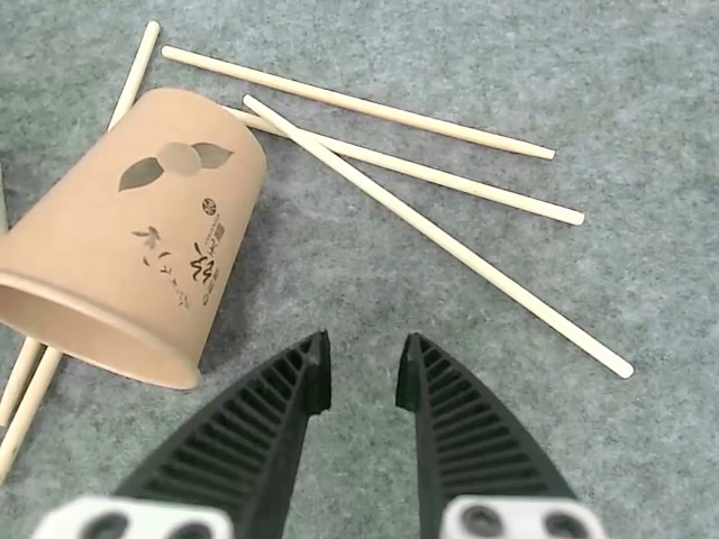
checking depth order, the spot at (494, 18) or the spot at (233, 373) nearer the camera? Answer: The spot at (233, 373).
checking depth order, the spot at (300, 140) or the spot at (346, 421) nearer the camera? Answer: The spot at (346, 421).
checking depth order, the spot at (551, 486) or the spot at (256, 211) nearer the camera? Answer: The spot at (551, 486).
Next, the distance between the spot at (233, 373) and the spot at (494, 18). Answer: 21.3 cm.
